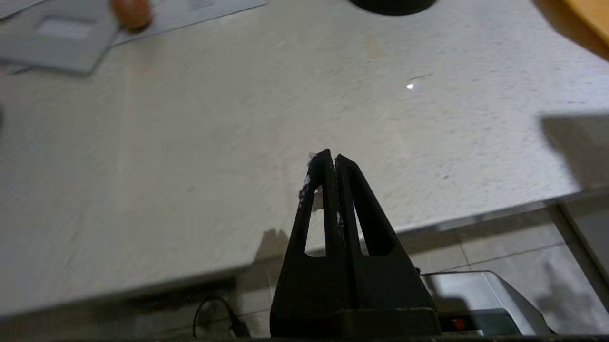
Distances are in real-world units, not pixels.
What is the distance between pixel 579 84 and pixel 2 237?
57.8 centimetres

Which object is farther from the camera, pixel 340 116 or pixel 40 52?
pixel 40 52

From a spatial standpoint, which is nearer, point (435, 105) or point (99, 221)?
point (99, 221)

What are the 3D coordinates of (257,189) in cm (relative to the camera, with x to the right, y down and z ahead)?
(-4.4, 1.2, 28.0)

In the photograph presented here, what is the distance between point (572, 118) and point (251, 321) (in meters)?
0.973

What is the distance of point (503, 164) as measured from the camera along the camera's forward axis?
0.920 ft

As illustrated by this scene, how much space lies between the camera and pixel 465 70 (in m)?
0.325

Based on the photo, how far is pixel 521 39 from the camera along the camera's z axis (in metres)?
0.340

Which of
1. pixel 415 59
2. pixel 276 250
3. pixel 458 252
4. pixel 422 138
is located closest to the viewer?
pixel 276 250

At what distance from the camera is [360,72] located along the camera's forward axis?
32.7 centimetres

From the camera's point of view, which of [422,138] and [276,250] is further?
[422,138]

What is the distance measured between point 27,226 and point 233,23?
0.980ft

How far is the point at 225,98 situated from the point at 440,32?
0.251m

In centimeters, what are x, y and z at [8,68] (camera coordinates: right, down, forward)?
(-34.6, -12.6, 35.5)

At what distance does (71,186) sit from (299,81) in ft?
0.811

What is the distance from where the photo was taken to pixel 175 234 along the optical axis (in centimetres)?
26.6

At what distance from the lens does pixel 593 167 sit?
0.277m

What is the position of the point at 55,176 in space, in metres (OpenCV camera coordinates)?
(-0.244, 0.001, 0.297)

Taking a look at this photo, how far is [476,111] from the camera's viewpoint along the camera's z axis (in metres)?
0.305

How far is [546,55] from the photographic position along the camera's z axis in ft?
1.086

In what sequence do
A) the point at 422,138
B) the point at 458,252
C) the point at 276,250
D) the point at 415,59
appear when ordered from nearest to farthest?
the point at 276,250, the point at 422,138, the point at 415,59, the point at 458,252

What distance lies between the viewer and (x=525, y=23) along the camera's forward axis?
349mm

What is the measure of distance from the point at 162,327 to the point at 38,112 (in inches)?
35.04
